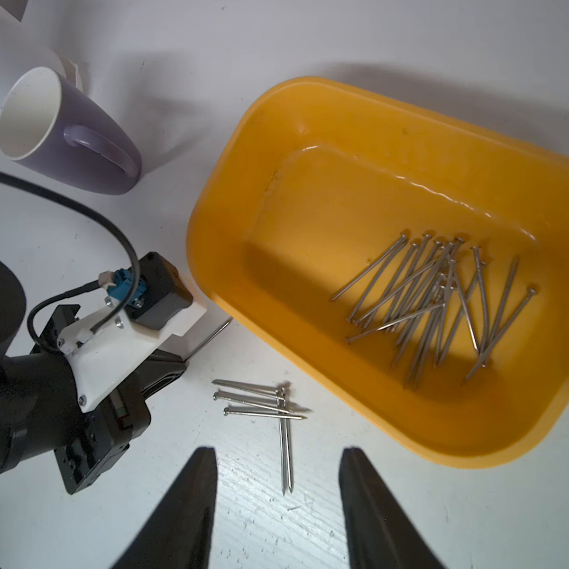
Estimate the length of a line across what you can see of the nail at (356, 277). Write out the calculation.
Physical span: about 7.2 cm
Opposite edges: (330, 300), (405, 236)
Span in the image = sqrt((405 - 330)^2 + (300 - 236)^2) = 99 px
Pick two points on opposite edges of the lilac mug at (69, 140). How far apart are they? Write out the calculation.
Physical span: about 7.4 cm
Opposite edges: (44, 174), (97, 104)
Span in the image = sqrt((97 - 44)^2 + (174 - 104)^2) = 88 px
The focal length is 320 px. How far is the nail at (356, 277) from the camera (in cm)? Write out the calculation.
Distance = focal length * physical span / span in the image = 320 * 7.2 / 99 = 23.3 cm
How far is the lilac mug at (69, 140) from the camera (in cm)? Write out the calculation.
Distance = focal length * physical span / span in the image = 320 * 7.4 / 88 = 26.9 cm
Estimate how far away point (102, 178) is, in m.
0.311
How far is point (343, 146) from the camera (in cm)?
26.4
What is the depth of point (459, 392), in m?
0.218
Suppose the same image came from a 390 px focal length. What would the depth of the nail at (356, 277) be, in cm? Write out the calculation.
Distance = focal length * physical span / span in the image = 390 * 7.2 / 99 = 28.4 cm
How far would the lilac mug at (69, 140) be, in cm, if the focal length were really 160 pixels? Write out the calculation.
Distance = focal length * physical span / span in the image = 160 * 7.4 / 88 = 13.5 cm
